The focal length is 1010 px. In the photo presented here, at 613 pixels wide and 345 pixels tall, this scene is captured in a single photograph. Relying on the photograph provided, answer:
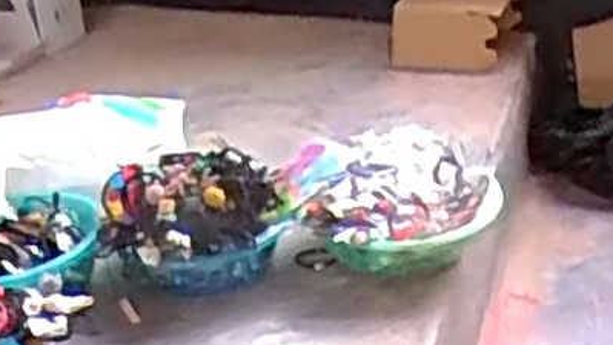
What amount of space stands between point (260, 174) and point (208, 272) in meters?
0.129

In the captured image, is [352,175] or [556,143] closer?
[352,175]

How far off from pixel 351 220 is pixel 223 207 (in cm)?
14.2

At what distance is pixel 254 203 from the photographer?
1.144 meters

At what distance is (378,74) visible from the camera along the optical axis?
1746mm

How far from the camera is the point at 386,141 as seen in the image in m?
1.231

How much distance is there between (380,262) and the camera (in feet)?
3.781

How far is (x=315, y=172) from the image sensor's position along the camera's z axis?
1.191 metres

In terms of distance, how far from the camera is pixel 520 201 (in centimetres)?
173.1

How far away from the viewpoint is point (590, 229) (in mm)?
1628

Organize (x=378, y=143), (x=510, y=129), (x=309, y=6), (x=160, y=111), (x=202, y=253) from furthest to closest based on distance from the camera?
(x=309, y=6) > (x=510, y=129) > (x=160, y=111) > (x=378, y=143) > (x=202, y=253)

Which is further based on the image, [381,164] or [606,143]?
[606,143]

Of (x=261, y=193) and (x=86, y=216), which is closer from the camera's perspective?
(x=261, y=193)

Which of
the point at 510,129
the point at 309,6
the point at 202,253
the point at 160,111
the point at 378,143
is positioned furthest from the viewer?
the point at 309,6

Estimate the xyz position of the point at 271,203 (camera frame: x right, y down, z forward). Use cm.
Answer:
(-4.1, 3.5, 115.4)

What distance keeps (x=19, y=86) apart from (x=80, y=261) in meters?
0.949

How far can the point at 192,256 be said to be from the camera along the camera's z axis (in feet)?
3.568

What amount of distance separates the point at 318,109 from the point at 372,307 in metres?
0.558

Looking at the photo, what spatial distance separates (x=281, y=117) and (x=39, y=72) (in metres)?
0.657

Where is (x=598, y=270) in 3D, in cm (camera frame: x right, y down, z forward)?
(43.1, 14.5, 152.5)

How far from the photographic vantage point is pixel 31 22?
207.9 centimetres

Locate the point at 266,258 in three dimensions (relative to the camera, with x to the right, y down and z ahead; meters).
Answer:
(-0.046, 0.099, 1.159)

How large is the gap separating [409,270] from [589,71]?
945mm
